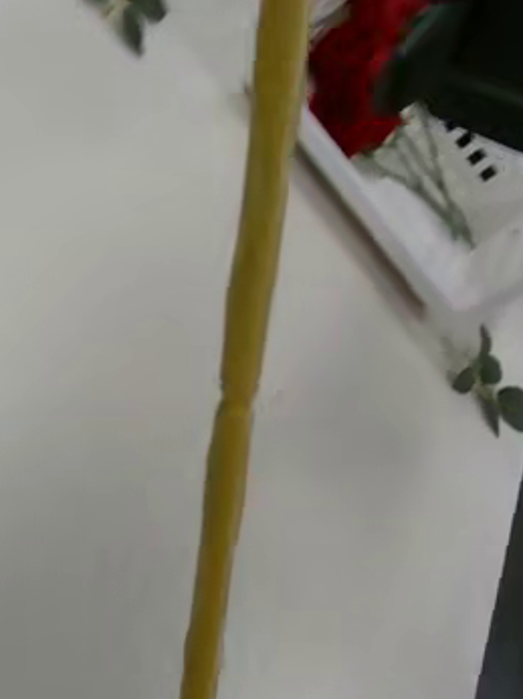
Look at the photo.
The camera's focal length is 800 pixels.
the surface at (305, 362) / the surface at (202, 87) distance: 0.288 metres
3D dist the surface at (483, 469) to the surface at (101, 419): 0.470 metres
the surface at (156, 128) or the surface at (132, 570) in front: the surface at (132, 570)
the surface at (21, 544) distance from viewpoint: 0.403 metres
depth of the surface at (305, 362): 0.675 metres
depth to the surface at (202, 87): 0.765 metres
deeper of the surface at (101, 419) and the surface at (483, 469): the surface at (483, 469)
